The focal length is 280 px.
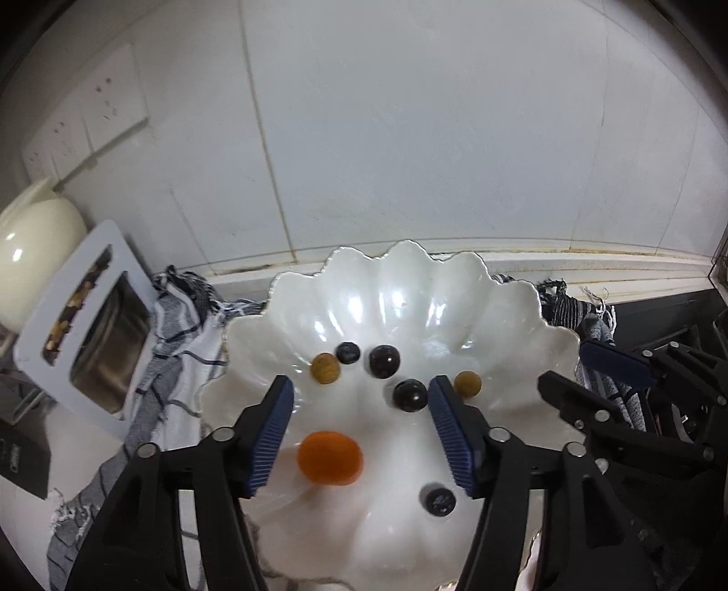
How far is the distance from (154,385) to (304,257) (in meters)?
0.214

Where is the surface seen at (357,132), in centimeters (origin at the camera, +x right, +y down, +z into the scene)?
(-0.3, -14.4, 19.7)

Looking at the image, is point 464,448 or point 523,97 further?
point 523,97

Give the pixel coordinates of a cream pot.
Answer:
(31,244)

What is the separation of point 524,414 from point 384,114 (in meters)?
0.269

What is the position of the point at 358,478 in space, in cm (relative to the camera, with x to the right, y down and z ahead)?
(-0.2, 12.7, 18.3)

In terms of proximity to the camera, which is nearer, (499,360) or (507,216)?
(499,360)

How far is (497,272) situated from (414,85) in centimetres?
22.1

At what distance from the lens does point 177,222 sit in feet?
0.800

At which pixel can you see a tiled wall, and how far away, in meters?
(454, 136), 0.197 meters

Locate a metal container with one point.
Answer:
[105,346]

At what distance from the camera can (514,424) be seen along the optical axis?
189 mm

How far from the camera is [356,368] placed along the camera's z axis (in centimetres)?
24.5

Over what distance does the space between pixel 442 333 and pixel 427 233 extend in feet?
0.336

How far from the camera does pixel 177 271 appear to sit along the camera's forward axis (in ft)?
0.963

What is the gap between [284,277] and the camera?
0.237 meters

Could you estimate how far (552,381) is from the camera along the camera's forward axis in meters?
0.115

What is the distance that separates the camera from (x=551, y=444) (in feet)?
0.502

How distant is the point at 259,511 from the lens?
130 millimetres

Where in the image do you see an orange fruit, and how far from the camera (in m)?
[330, 458], 0.162 m

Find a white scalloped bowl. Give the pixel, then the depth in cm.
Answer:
(408,296), 26.7 cm

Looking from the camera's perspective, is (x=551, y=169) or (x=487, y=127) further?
(x=551, y=169)
